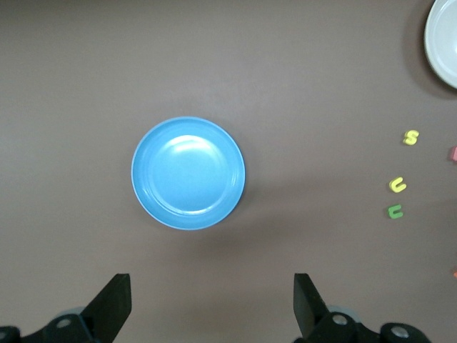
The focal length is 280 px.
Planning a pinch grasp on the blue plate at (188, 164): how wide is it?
19.8 cm

